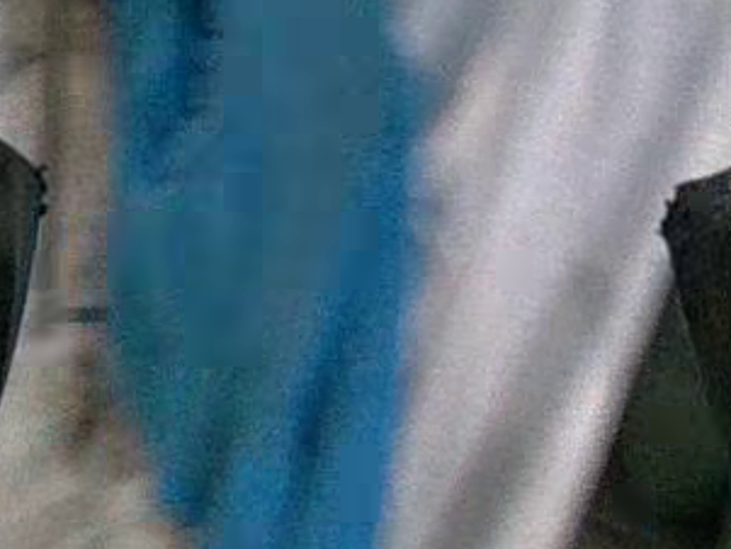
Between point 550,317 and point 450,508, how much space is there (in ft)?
0.634

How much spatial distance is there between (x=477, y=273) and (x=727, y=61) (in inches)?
7.45

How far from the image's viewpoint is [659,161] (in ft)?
1.691

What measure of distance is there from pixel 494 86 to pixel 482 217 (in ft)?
0.256

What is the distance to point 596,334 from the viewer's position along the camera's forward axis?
593 millimetres

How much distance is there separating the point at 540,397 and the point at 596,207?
5.72 inches

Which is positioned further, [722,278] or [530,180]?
[530,180]

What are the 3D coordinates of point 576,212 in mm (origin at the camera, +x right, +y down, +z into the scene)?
(114, -35, 553)

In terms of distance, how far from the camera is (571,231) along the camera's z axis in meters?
0.562

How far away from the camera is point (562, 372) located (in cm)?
62.1

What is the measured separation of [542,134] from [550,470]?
0.756 feet

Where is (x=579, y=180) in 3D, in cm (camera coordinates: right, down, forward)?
(11.4, -5.1, 54.3)

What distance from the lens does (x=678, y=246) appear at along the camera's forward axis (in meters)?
0.107

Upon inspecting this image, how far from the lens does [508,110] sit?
542mm

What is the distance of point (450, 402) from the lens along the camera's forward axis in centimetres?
66.8

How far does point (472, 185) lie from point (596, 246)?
75 millimetres

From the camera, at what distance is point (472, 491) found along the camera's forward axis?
71.0cm

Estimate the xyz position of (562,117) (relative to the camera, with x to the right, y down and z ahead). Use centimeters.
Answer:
(10.3, -8.3, 52.9)

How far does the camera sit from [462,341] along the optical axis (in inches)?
24.85
